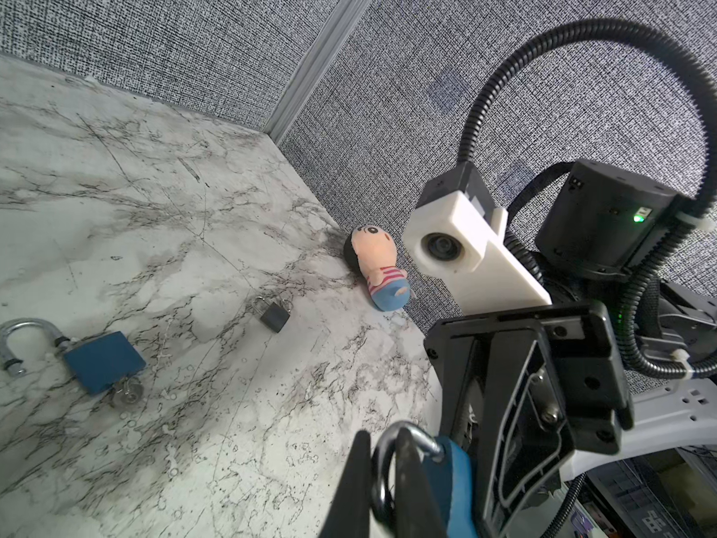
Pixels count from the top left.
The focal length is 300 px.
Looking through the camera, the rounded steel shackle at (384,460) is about 7.8 cm away.
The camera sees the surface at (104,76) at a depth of 49.4 cm.
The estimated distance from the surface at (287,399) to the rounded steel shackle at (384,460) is 28.7 cm.
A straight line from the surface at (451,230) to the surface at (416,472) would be 9.0 cm long.
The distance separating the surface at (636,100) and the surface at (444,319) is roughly 60.7 cm.
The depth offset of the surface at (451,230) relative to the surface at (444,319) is -6.9 cm.
